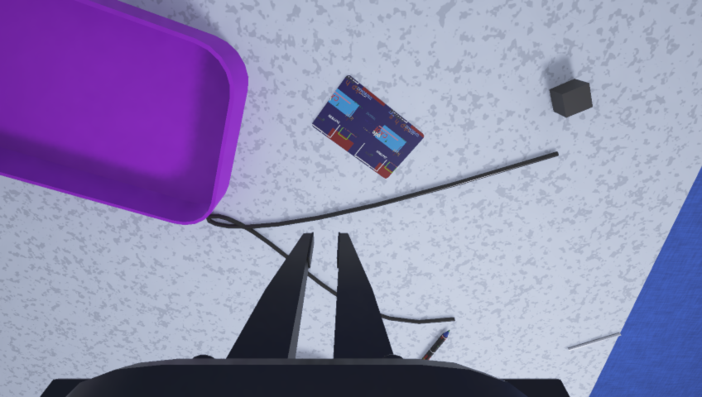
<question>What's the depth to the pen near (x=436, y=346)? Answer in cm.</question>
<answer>The depth of the pen near (x=436, y=346) is 42.4 cm.</answer>
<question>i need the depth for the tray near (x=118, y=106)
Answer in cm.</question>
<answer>The depth of the tray near (x=118, y=106) is 29.3 cm.</answer>
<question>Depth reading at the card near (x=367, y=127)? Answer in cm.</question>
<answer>Looking through the camera, the card near (x=367, y=127) is about 30.1 cm away.</answer>
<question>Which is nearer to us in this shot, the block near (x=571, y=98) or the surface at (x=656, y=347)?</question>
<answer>When the block near (x=571, y=98) and the surface at (x=656, y=347) are compared by distance to the camera, the closer is the block near (x=571, y=98).</answer>
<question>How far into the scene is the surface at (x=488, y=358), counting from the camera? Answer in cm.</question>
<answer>Seen from the camera, the surface at (x=488, y=358) lies at a depth of 44.3 cm.</answer>
